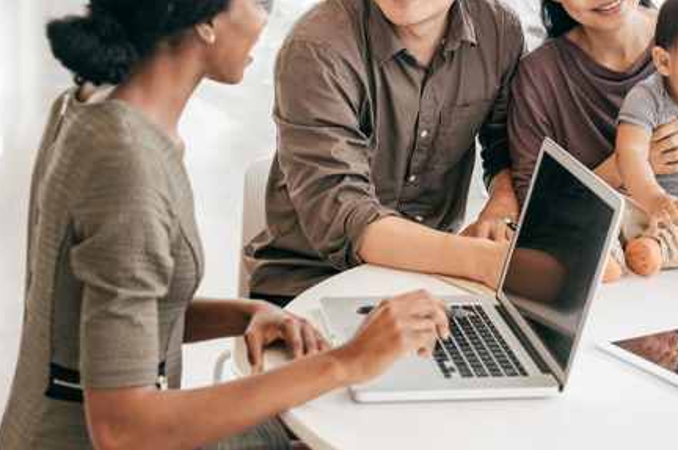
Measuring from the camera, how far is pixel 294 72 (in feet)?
5.64

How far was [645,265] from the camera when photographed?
1.44m

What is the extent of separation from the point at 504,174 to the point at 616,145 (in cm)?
30

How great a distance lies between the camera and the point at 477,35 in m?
1.90

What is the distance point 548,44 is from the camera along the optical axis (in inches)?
75.7

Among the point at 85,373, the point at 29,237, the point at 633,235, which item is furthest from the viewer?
the point at 633,235

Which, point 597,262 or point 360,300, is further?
point 360,300

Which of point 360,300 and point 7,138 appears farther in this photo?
point 7,138

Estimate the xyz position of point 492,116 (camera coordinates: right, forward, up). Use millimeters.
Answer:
(346, 1974, 245)

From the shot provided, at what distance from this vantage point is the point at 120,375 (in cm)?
98

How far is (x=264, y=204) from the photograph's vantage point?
1.99 metres

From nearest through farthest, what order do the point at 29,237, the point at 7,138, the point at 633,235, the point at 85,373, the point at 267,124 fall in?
the point at 85,373, the point at 29,237, the point at 633,235, the point at 7,138, the point at 267,124

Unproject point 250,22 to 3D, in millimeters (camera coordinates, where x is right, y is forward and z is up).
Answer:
(-118, 1176, 270)

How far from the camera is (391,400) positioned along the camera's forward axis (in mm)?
1073

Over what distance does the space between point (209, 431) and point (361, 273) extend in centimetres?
56

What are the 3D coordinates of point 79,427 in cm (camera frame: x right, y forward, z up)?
(-31, 109, -24)

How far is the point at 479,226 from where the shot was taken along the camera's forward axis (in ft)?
5.40

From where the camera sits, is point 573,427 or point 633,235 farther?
point 633,235

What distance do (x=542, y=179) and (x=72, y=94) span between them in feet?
2.21

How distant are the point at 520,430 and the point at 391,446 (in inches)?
5.8

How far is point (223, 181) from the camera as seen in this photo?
15.4 ft

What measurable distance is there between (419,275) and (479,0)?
0.74 meters

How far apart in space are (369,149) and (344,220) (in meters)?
0.29
